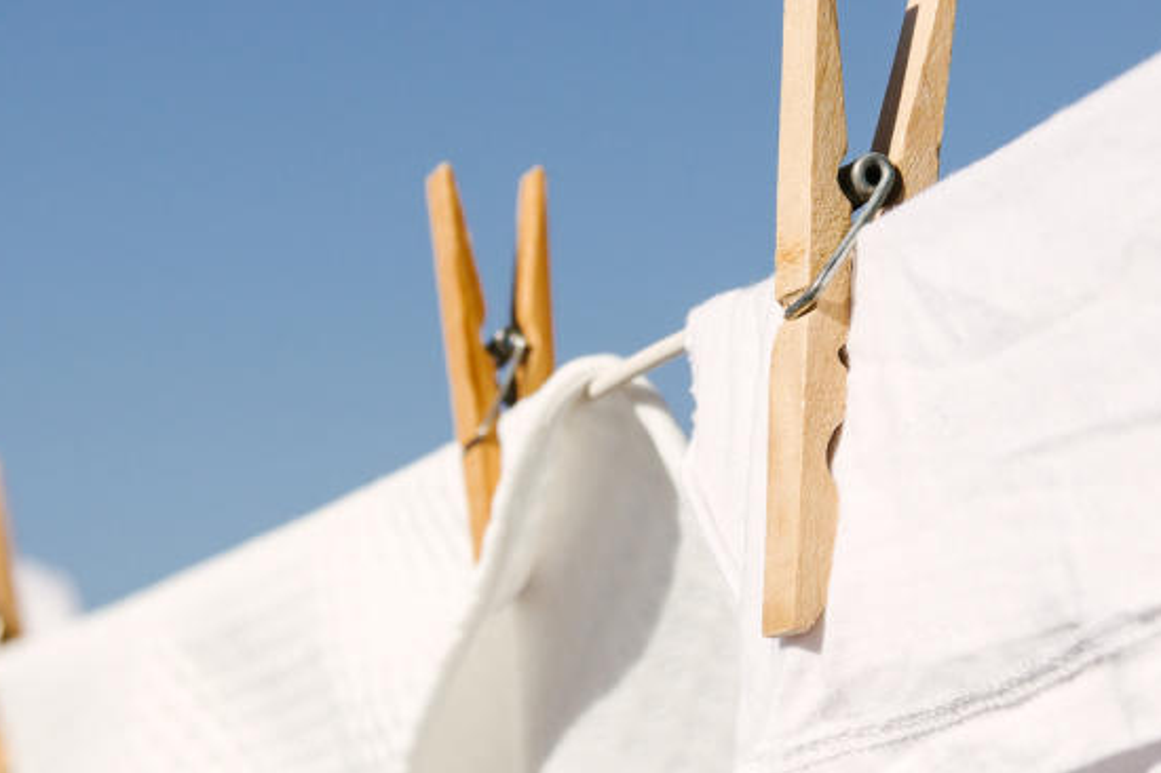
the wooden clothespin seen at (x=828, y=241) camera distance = 28.0 cm
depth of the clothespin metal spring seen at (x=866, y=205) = 28.0 cm
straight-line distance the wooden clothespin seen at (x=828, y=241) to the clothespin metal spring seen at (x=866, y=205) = 0.5 cm
